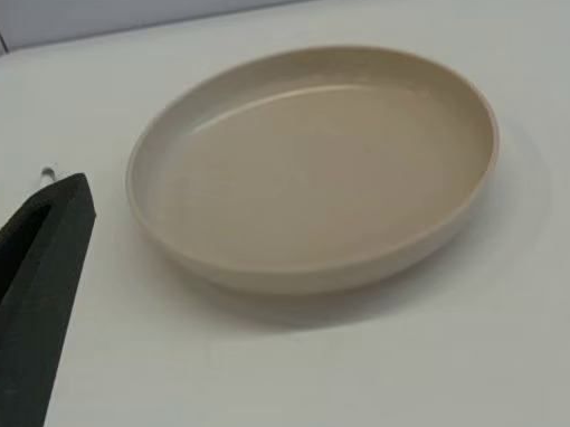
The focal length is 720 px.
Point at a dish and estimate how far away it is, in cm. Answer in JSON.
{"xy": [314, 161], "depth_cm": 44.4}
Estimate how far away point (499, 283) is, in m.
0.36
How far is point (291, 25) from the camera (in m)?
0.60
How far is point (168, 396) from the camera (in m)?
0.34
